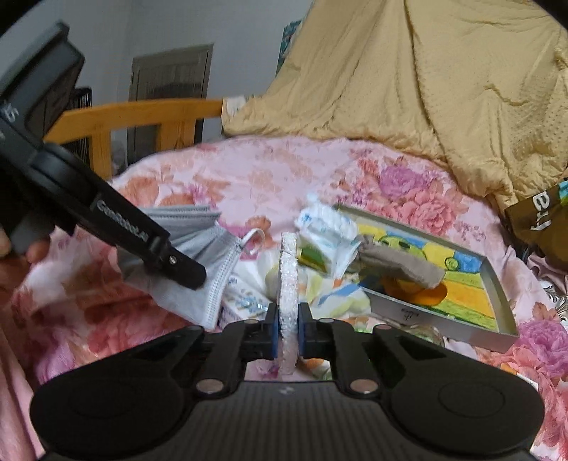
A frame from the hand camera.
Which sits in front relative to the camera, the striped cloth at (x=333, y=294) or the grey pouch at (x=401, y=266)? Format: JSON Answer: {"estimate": "striped cloth"}
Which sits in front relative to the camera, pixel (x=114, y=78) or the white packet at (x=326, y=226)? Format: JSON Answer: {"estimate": "white packet at (x=326, y=226)"}
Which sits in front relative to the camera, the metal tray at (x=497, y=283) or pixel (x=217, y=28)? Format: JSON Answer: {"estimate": "metal tray at (x=497, y=283)"}
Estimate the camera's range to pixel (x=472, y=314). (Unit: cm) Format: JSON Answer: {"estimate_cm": 33.4}
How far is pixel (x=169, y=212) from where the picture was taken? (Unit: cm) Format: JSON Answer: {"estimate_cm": 18.4}
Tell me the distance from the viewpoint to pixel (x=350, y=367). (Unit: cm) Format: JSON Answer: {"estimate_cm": 6.4}
